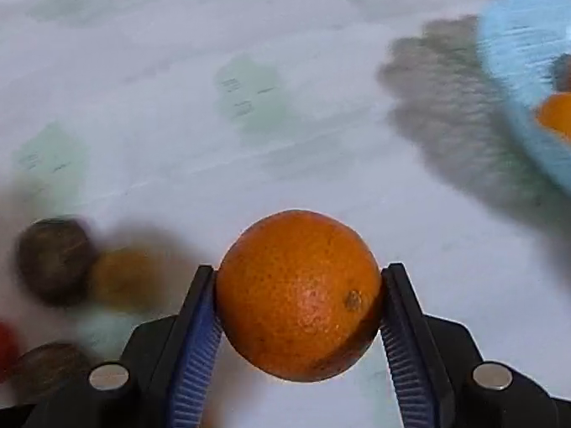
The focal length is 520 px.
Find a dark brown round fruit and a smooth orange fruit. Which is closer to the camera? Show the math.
Dark brown round fruit: pixel (55, 253), depth ≈ 18.7 cm
Smooth orange fruit: pixel (298, 280), depth ≈ 10.1 cm
Depths: 10.1 < 18.7
Closer: smooth orange fruit
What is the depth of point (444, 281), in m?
0.21
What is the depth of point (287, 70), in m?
0.32
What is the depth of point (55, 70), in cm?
30.8
